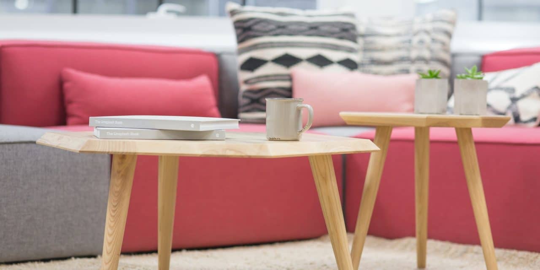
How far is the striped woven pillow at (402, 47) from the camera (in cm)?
443.2
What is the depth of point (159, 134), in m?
2.645
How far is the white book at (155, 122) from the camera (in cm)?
265.4
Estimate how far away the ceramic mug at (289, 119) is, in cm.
266.9
